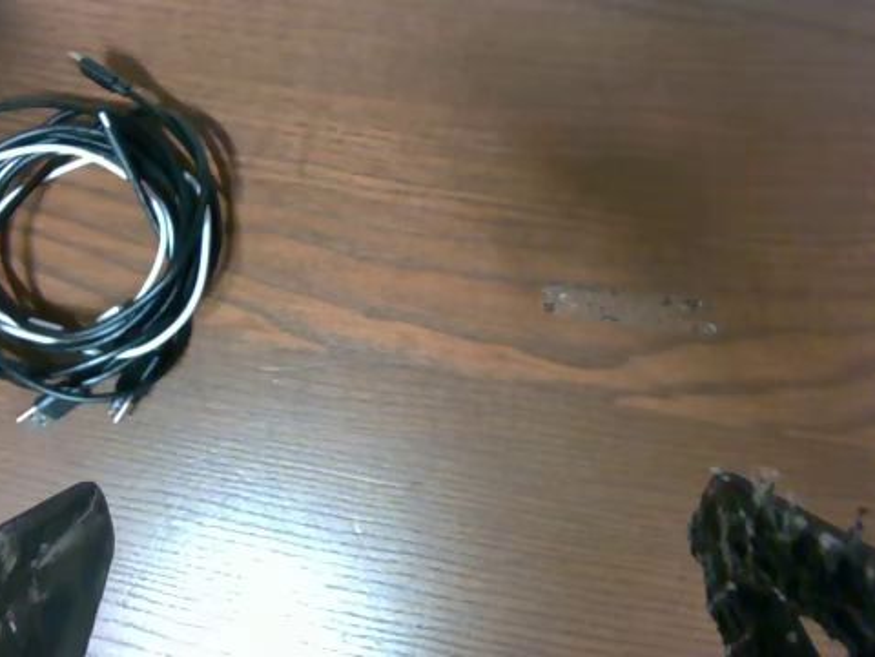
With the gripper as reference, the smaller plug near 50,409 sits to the left.
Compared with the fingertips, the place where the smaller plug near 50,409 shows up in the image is higher.
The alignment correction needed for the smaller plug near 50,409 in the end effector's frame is 17 centimetres to the left and 9 centimetres down.
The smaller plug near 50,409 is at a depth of 29 centimetres.
